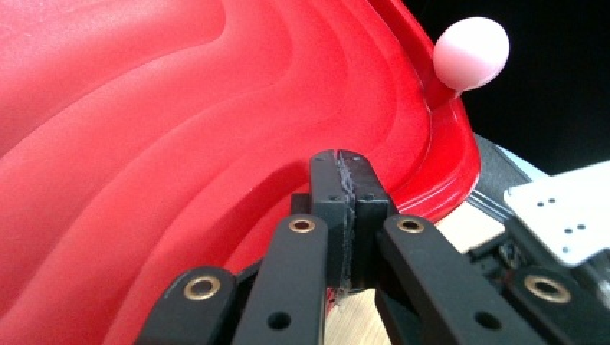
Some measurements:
> Does the camera see the pink knob located at (472,55) at a greater distance than the point at (547,98)?
[1] No
[2] Yes
1
> Give me the direct distance from the pink knob located at (472,55) to the point at (507,101).
[1] 10 in
[2] 64 in
[3] 35 in
[4] 19 in
3
> depth of the point at (609,193)
[1] 15 in
[2] 2 in
[3] 3 in
[4] 7 in
4
> closest to cam between the point at (507,101) and the point at (325,111)?
[1] the point at (325,111)
[2] the point at (507,101)
1
> Would the point at (568,258) be more than 5 in from the camera in this shot?
[1] Yes
[2] No
1
> camera to the point at (531,200) distance pls
[1] 5 in
[2] 8 in
2
> How far from the point at (547,98) is the point at (531,200)?
[1] 41 in
[2] 14 in
[3] 29 in
[4] 20 in
3
